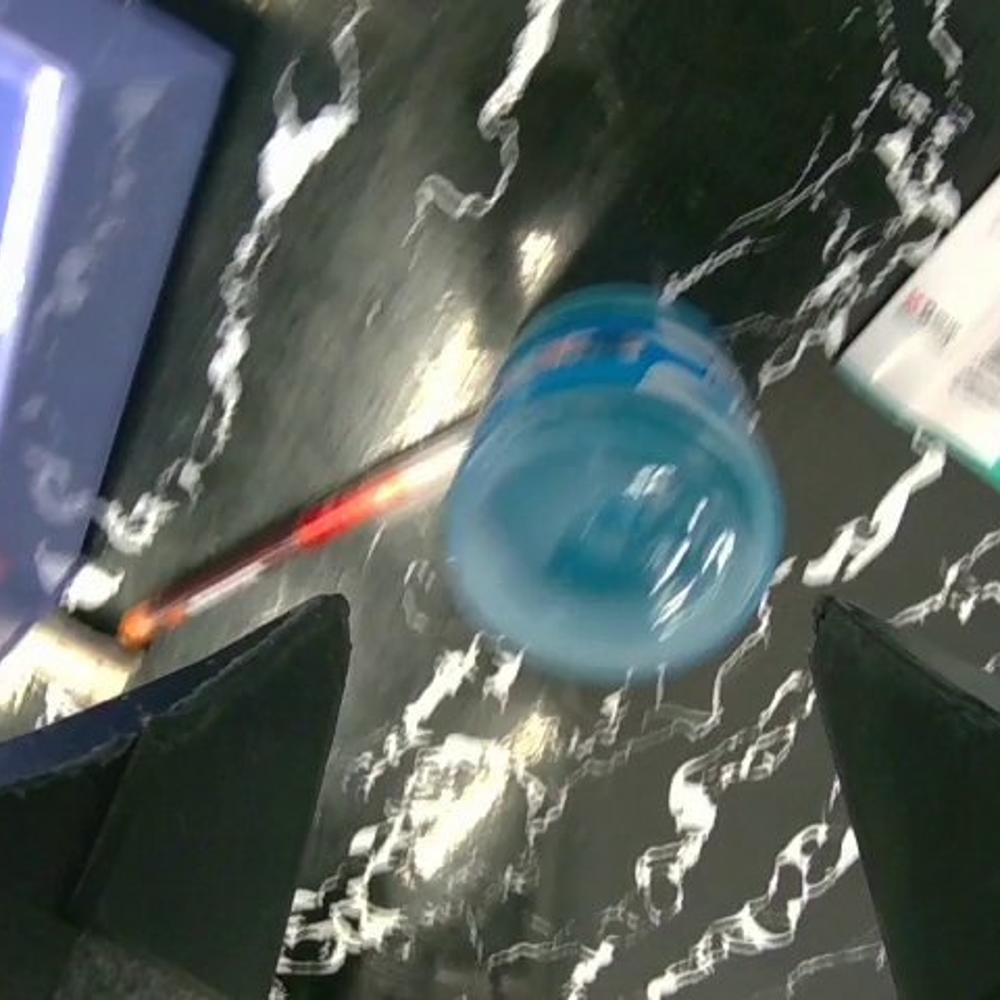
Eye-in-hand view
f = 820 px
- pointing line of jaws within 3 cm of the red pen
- no
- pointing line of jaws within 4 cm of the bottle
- yes
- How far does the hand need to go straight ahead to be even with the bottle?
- 1.2 cm
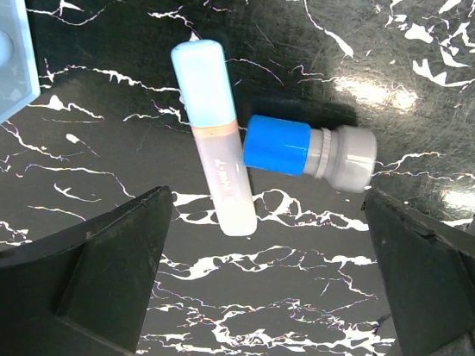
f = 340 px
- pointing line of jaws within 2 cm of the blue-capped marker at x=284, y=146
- yes
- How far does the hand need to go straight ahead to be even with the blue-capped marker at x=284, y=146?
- 2.7 cm
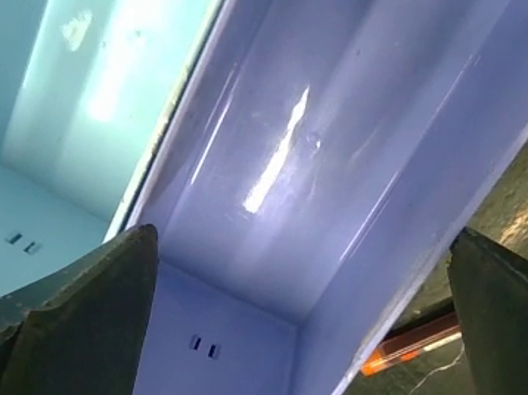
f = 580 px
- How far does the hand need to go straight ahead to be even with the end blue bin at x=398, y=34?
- 7.4 cm
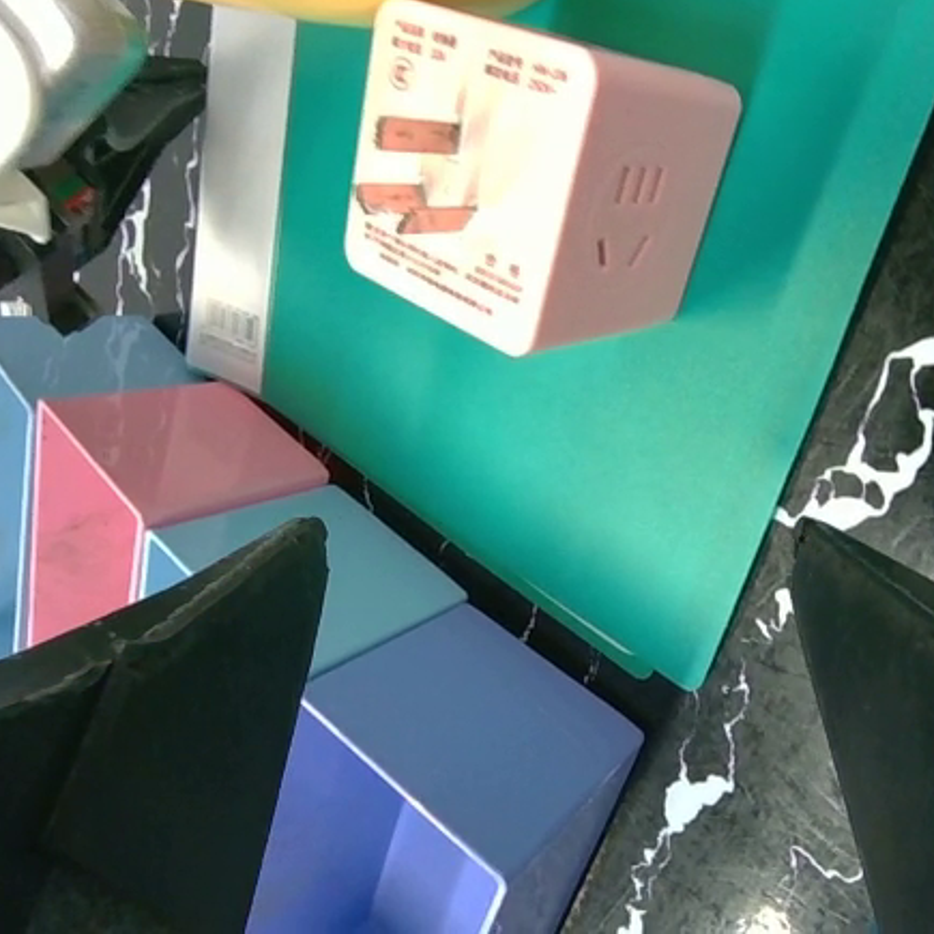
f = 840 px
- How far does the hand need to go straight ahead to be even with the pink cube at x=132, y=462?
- 8.4 cm
